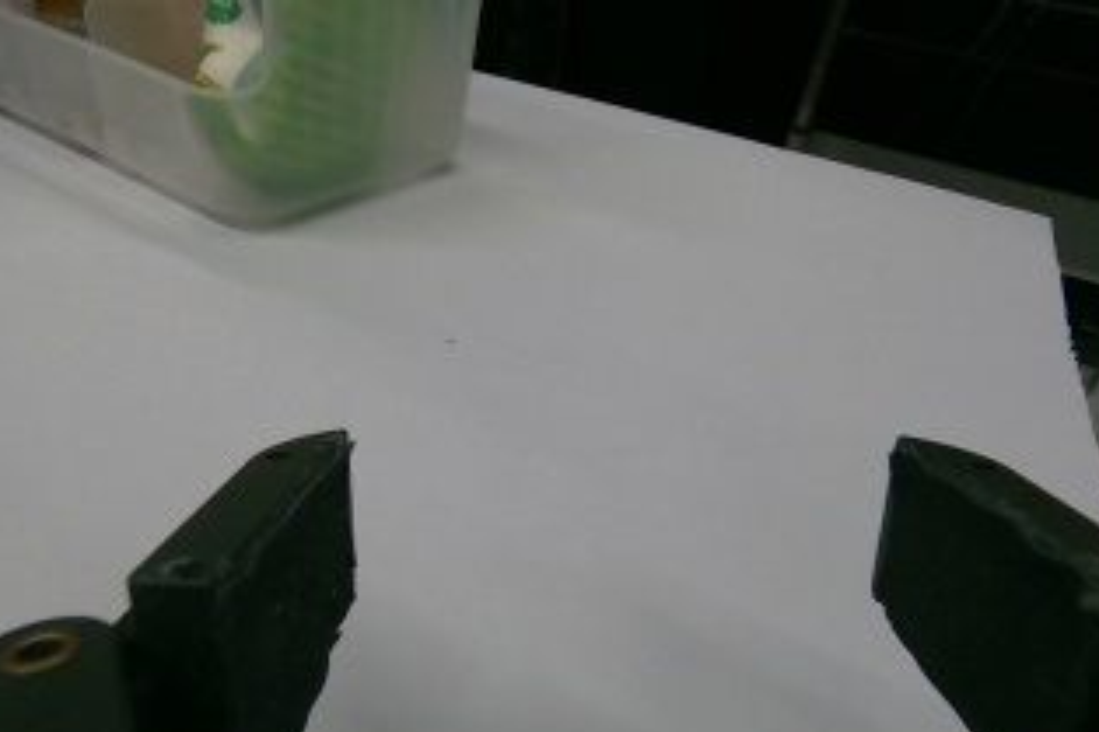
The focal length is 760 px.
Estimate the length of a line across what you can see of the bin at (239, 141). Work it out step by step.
Actual size ≈ 19.0 cm
Opposite edges: (8, 113), (463, 113)
Size in pixels = 463 − 8 = 455 px
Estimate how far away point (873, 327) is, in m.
0.274
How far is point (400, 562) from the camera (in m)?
0.165
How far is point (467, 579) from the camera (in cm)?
16.3
